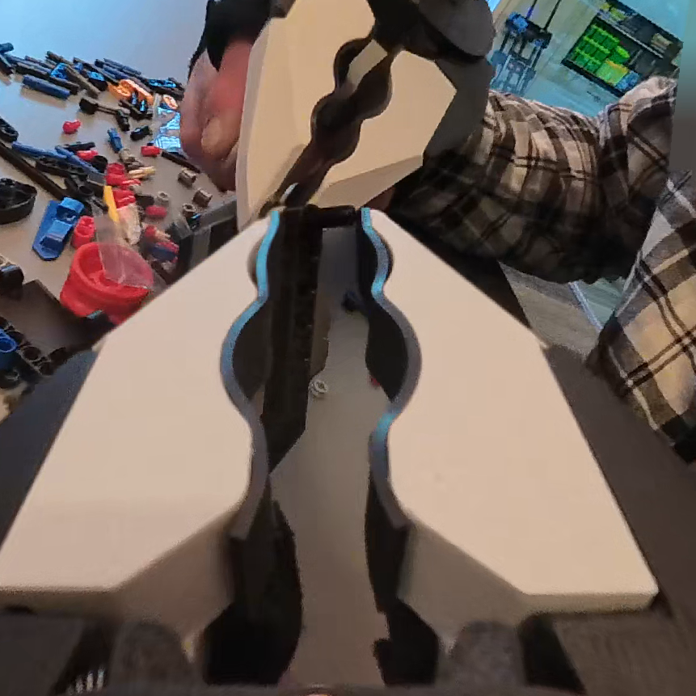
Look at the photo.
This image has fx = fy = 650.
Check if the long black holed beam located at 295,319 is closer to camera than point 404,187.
Yes

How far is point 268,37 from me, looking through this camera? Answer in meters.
0.174 m

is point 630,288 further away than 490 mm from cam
No

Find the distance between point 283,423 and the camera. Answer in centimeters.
15.3 cm

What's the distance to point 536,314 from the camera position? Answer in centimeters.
56.7 cm

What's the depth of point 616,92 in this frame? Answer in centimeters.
470.8 cm

